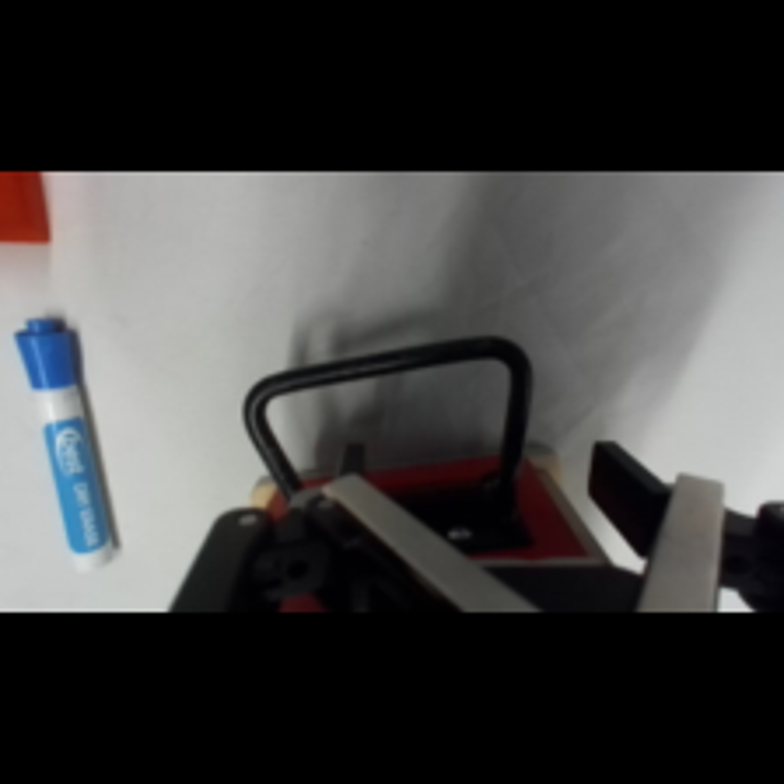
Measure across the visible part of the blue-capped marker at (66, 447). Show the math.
Real size ≈ 12.4 cm
Edges: (41, 319), (90, 570)
Size in the image = √((90 - 41)² + (570 - 319)²) = 256 px
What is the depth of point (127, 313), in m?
0.187
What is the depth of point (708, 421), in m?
0.207
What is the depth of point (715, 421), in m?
0.207
